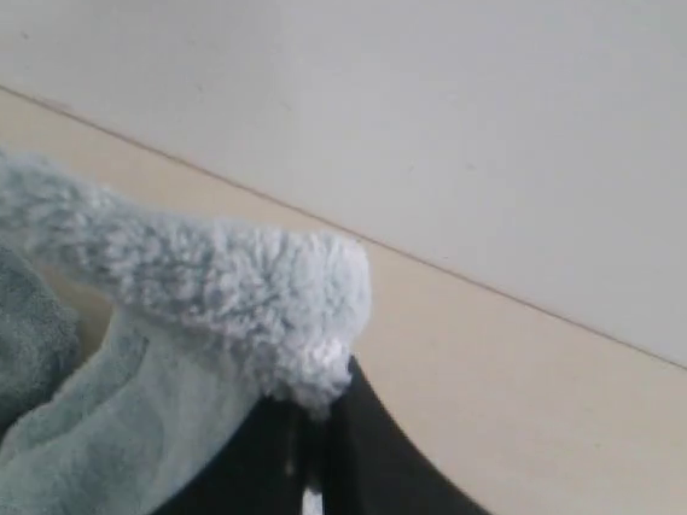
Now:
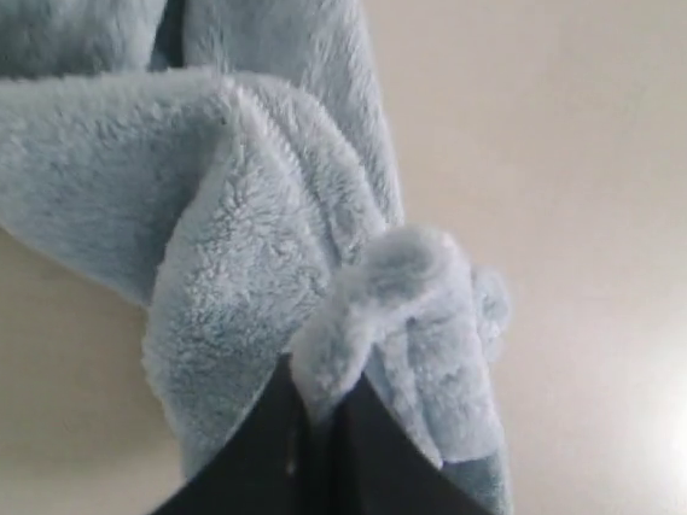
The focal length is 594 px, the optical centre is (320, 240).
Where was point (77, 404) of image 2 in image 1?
out of view
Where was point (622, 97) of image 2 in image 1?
out of view
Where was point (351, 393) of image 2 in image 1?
on the gripper
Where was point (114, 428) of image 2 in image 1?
out of view
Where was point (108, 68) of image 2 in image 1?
out of view
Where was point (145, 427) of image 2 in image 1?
out of view
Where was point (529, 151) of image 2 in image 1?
out of view
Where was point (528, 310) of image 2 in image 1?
out of view
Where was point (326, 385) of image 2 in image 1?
moved
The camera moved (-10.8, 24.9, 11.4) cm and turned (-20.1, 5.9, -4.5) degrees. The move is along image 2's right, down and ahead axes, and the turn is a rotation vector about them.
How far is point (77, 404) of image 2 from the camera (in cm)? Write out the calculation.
Same point in image 1: out of view, so can't triangulate
Depth ≈ 21.6 cm
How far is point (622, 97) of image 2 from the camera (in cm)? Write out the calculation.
Same point in image 1: out of view, so can't triangulate
Depth ≈ 31.7 cm
